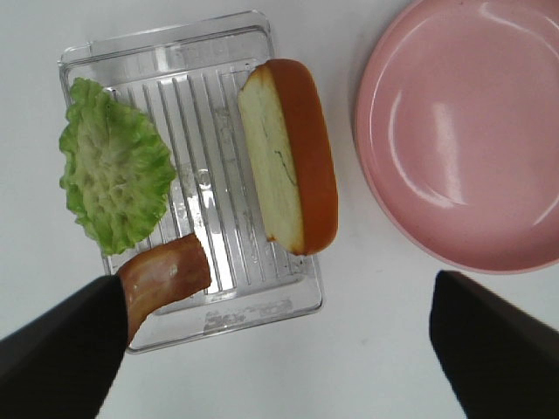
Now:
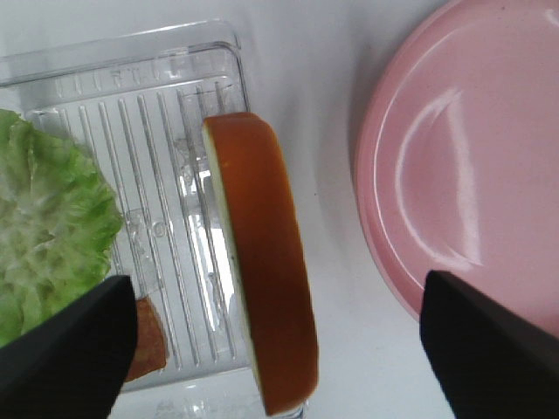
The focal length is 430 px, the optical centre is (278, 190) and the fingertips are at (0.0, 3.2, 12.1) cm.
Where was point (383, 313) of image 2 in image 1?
[384, 242]
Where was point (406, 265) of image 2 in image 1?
[400, 201]
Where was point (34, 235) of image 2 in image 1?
[113, 178]
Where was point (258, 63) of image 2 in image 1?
[279, 50]
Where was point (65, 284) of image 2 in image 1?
[134, 217]
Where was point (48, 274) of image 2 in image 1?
[123, 208]
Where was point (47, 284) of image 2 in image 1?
[123, 214]
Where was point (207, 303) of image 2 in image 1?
[242, 235]
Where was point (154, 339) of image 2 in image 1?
[201, 264]
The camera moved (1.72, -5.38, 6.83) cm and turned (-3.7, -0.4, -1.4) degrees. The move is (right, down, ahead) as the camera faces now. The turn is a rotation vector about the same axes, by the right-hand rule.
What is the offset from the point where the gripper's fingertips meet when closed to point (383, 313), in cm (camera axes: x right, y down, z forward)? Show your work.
In image 1: (384, 242)
Lens distortion: small
Corrected for the turn = (384, 242) rotated by (3.7, 0.4, 1.4) degrees = (386, 217)
Disparity in y = 217 − 313 = -96 px
Pixels from centre = 217 − 190 = 27 px
Depth = (focal length × move down − pixels from centre × move ahead) ÷ disparity = (430 × (-5.38) − 27 × 6.83) ÷ (-96) = (-2313.4 − 184.41) ÷ (-96) = -2497.81 ÷ (-96) = 26.0 cm
Right of the camera = (x − centre x) × depth ÷ focal length = (383 − 278) × 26.0 ÷ 430 = 6.3 cm
Down from the camera = (y − centre y) × depth ÷ focal length = (313 − 190) × 26.0 ÷ 430 = 7.4 cm
Offset = (right, down, depth) − fingertips = (6.3, 7.4, 26.0) − (0.0, 3.2, 12.1) = (6.3, 4.2, 13.9) cm
Between the fingers? no
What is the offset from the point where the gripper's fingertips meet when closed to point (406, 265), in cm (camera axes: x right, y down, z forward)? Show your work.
In image 1: (400, 201)
Lens distortion: small
Corrected for the turn = (400, 201) rotated by (3.7, 0.4, 1.4) degrees = (403, 176)
Disparity in y = 176 − 265 = -89 px
Pixels from centre = 176 − 190 = -14 px
Depth = (focal length × move down − pixels from centre × move ahead) ÷ disparity = (430 × (-5.38) − (-14) × 6.83) ÷ (-89) = (-2313.4 − (-95.62)) ÷ (-89) = -2217.78 ÷ (-89) = 24.9 cm
Right of the camera = (x − centre x) × depth ÷ focal length = (406 − 278) × 24.9 ÷ 430 = 7.4 cm
Down from the camera = (y − centre y) × depth ÷ focal length = (265 − 190) × 24.9 ÷ 430 = 4.3 cm
Offset = (right, down, depth) − fingertips = (7.4, 4.3, 24.9) − (0.0, 3.2, 12.1) = (7.4, 1.1, 12.8) cm
Between the fingers? no
